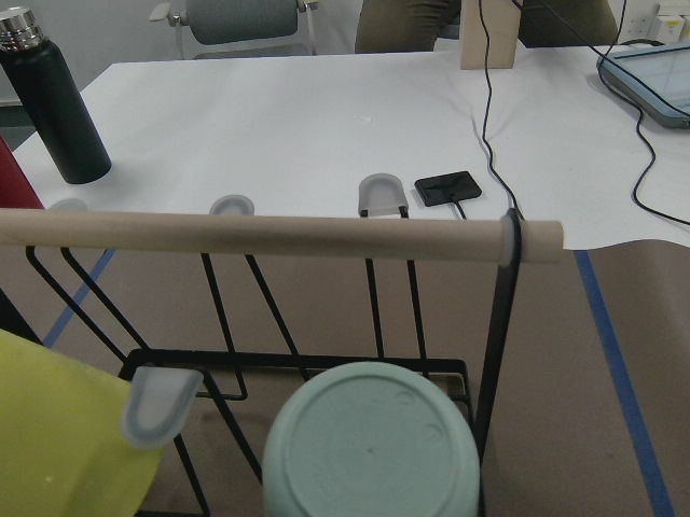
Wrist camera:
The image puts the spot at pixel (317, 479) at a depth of 128 mm.
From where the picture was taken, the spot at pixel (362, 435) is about 136 mm away.
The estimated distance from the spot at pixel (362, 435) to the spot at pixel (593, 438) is 215 mm.
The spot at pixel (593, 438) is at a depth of 289 mm.
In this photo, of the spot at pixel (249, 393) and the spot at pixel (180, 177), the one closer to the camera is the spot at pixel (249, 393).
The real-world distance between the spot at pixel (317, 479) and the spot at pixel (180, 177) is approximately 662 mm.
